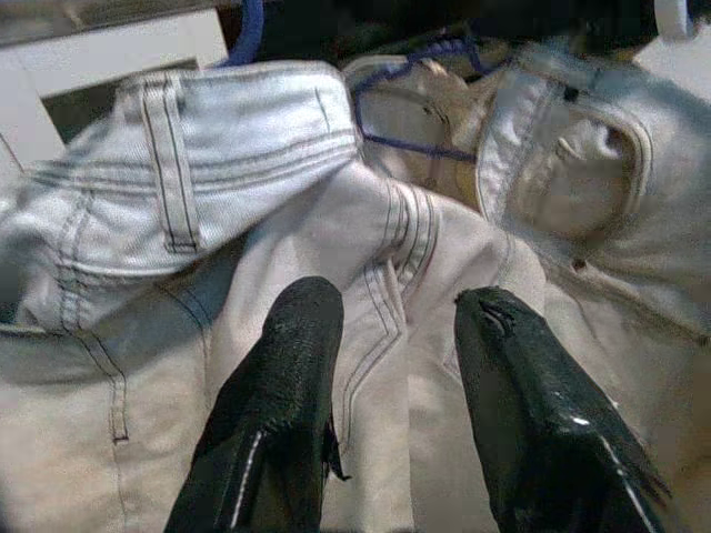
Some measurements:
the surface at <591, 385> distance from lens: 2.6in
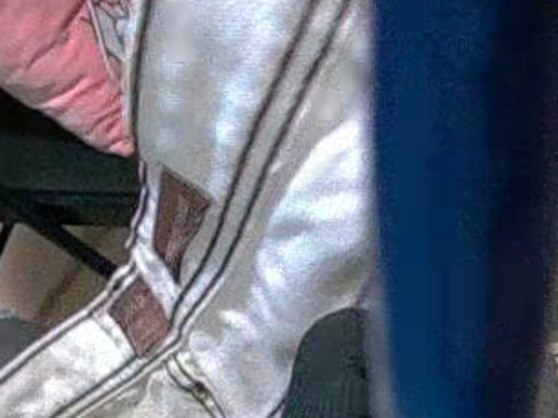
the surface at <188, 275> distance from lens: 7.6in
